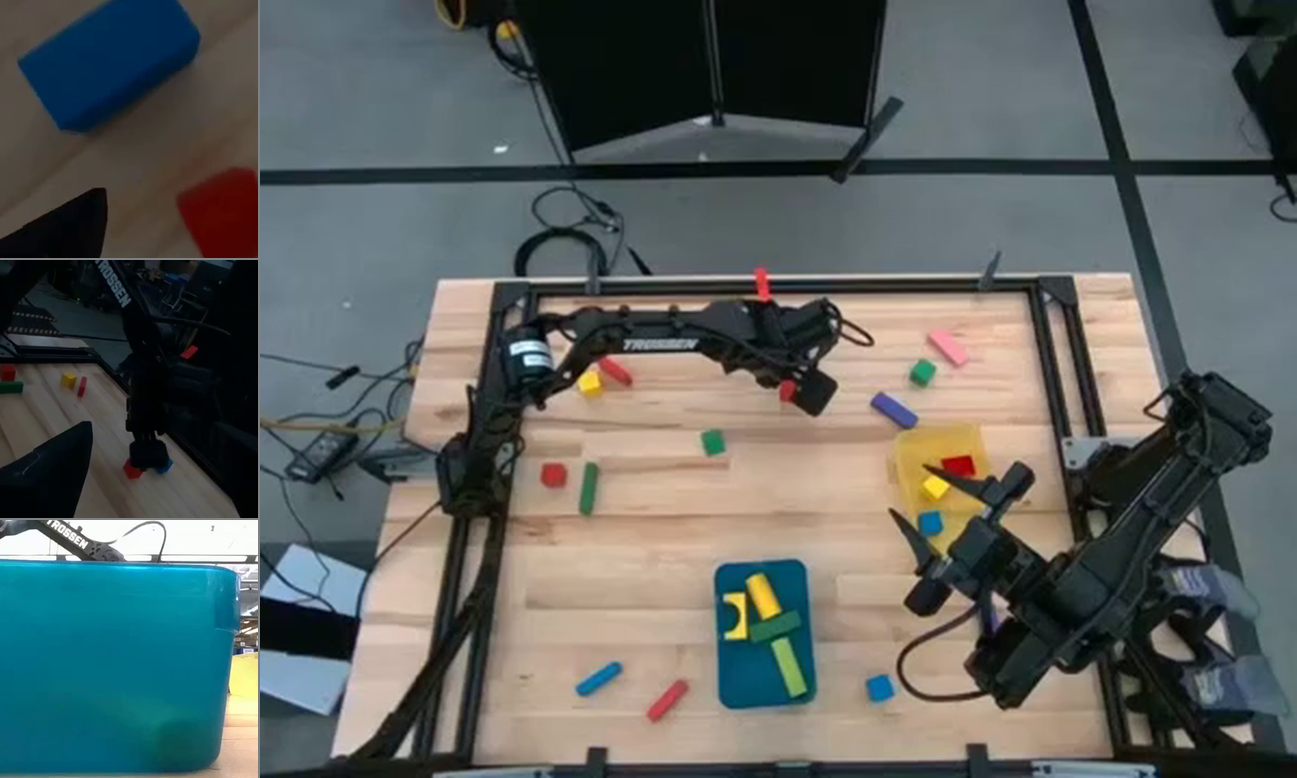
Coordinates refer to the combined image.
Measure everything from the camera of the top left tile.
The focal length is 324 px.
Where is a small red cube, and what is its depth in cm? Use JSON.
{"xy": [231, 219], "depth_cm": 11.3}
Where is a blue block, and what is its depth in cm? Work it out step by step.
Location: (108, 51)
Edges: (42, 103), (184, 9)
Apparent size = sqrt((184 - 42)^2 + (103 - 9)^2) = 170 px
Physical size: about 6.1 cm
Distance from the camera = focal length * physical size / apparent size = 324 * 6.1 / 170 = 11.6 cm
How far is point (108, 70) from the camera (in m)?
0.12
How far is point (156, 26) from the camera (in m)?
0.12
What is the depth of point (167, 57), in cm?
11.8
